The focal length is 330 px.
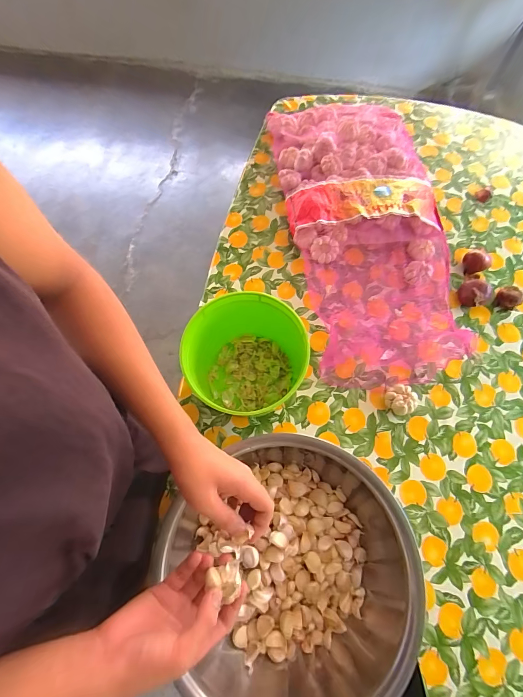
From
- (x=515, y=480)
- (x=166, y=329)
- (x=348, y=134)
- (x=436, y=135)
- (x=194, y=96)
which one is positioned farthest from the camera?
(x=194, y=96)

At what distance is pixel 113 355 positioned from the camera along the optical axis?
0.38 meters

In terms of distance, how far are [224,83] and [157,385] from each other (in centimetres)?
255.6

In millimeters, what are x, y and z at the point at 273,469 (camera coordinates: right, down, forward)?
(22, 218, 592)

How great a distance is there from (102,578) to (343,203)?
0.81m

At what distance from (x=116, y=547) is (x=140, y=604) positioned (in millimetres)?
105

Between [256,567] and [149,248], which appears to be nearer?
[256,567]

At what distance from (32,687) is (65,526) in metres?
0.16

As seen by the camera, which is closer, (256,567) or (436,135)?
(256,567)

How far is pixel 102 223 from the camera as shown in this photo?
1.70 m

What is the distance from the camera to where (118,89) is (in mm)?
2014

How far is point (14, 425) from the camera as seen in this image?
19.0cm

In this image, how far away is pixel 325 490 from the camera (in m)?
0.58

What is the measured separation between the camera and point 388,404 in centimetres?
64.6

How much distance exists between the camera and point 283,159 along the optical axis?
2.874ft

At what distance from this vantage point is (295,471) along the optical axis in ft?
1.96

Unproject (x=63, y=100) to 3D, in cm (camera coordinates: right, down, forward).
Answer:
(-114.7, -143.9, 191.2)

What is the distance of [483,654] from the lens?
20.73 inches

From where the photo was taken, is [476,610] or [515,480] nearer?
[476,610]

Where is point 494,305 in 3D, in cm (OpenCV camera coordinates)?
(52.5, -9.7, 74.3)

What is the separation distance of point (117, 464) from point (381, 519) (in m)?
0.47

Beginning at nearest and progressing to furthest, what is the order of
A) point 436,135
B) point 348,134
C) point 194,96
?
point 348,134
point 436,135
point 194,96

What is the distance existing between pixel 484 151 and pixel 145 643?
1.24 meters
